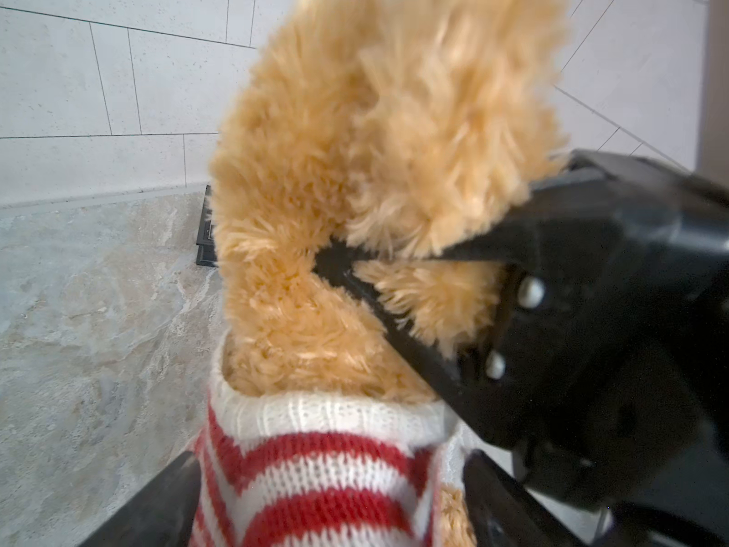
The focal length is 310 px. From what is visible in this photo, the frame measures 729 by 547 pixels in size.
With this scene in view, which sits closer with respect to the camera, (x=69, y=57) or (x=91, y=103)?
(x=69, y=57)

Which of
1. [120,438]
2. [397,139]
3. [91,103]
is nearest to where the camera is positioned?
[397,139]

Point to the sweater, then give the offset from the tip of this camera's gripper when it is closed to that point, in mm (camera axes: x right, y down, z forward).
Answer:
(310, 473), offset (-1, -11, -20)

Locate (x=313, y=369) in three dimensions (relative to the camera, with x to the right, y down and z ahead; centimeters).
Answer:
(-1.6, 2.8, 9.0)

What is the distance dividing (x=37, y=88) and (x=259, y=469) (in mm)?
496

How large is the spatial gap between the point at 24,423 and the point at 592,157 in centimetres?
41.7

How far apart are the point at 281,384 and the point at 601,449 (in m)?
0.078

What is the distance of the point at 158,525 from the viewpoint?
0.208 ft

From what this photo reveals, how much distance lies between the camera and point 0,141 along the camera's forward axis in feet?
1.064

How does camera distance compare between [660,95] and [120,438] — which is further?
[660,95]

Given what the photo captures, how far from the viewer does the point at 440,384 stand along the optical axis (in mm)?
91

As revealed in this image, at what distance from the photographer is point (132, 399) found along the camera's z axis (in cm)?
28.0

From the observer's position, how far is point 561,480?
0.075 metres

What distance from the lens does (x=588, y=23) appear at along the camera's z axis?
524mm

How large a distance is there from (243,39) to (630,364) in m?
0.558

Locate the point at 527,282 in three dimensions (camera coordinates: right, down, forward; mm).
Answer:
(35, 2, 72)

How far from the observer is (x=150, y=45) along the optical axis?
0.374 meters

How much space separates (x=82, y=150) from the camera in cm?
38.8
